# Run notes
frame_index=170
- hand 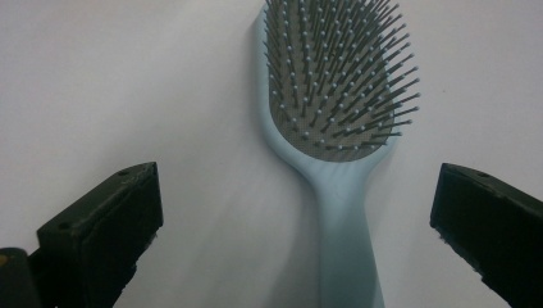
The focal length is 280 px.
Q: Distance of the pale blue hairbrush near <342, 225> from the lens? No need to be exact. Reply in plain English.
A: In this image, the depth of the pale blue hairbrush near <342, 225> is roughly 12 cm.
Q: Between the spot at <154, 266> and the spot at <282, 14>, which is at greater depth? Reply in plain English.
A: Out of the spot at <154, 266> and the spot at <282, 14>, the one further from the camera is the spot at <282, 14>.
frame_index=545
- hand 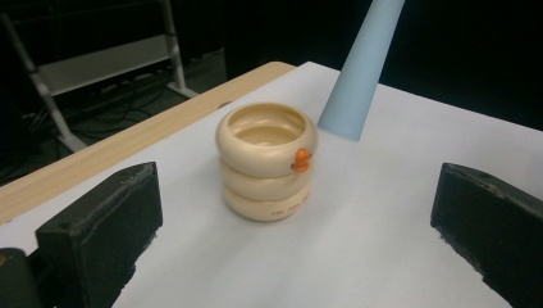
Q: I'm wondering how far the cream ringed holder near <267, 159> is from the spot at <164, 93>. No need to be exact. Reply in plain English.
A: A straight line from the spot at <164, 93> to the cream ringed holder near <267, 159> would be 187 cm long.
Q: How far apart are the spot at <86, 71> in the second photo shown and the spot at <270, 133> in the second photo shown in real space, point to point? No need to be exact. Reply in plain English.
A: Straight-line distance, the spot at <86, 71> in the second photo shown to the spot at <270, 133> in the second photo shown: 155 cm.
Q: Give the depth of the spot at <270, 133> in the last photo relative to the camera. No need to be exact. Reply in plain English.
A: The distance from the camera to the spot at <270, 133> in the last photo is 32 cm.
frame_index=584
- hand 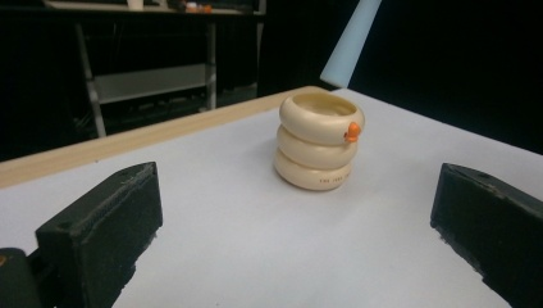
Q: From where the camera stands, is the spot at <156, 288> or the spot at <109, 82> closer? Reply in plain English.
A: Of the spot at <156, 288> and the spot at <109, 82>, the camera is closer to the spot at <156, 288>.
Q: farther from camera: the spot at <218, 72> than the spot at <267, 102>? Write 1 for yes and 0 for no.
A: 1
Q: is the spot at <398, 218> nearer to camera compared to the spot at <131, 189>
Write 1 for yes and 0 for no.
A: 0
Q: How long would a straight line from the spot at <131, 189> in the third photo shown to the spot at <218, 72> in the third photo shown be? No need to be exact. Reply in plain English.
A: The vector from the spot at <131, 189> in the third photo shown to the spot at <218, 72> in the third photo shown has a length of 227 cm.
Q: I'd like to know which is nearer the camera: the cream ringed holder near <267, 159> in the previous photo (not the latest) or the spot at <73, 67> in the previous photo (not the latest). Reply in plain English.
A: Depth-wise, of the cream ringed holder near <267, 159> in the previous photo (not the latest) and the spot at <73, 67> in the previous photo (not the latest), the nearer is the cream ringed holder near <267, 159> in the previous photo (not the latest).
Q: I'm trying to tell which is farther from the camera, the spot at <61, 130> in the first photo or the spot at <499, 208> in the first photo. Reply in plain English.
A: Comparing how far the spot at <61, 130> in the first photo and the spot at <499, 208> in the first photo are from the camera, the farther is the spot at <61, 130> in the first photo.
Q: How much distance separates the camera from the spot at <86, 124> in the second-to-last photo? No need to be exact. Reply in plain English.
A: The camera is separated from the spot at <86, 124> in the second-to-last photo by 159 cm.
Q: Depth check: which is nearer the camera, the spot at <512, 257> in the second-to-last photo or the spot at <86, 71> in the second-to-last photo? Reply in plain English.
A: In the comparison between the spot at <512, 257> in the second-to-last photo and the spot at <86, 71> in the second-to-last photo, the closer to the camera is the spot at <512, 257> in the second-to-last photo.
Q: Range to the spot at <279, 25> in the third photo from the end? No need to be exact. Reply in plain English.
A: The distance from the camera to the spot at <279, 25> in the third photo from the end is 15 cm.
